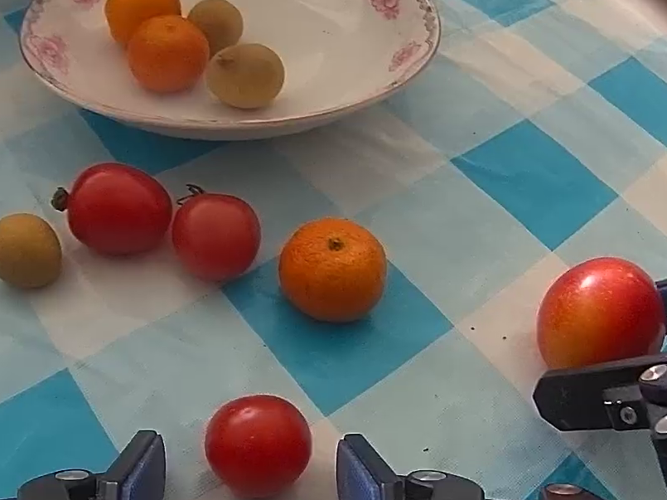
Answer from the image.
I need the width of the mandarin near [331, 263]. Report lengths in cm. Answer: 3.3
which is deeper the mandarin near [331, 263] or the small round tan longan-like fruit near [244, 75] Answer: small round tan longan-like fruit
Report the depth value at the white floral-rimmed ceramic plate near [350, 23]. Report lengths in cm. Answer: 27.7
